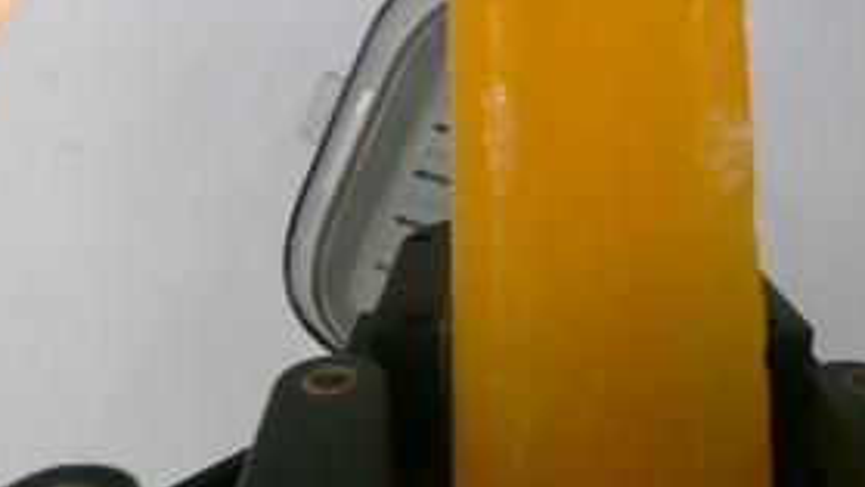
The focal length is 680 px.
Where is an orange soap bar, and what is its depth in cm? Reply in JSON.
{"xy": [612, 383], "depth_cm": 7.2}
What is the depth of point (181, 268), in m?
0.247
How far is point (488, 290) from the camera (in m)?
0.073
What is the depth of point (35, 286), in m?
0.249
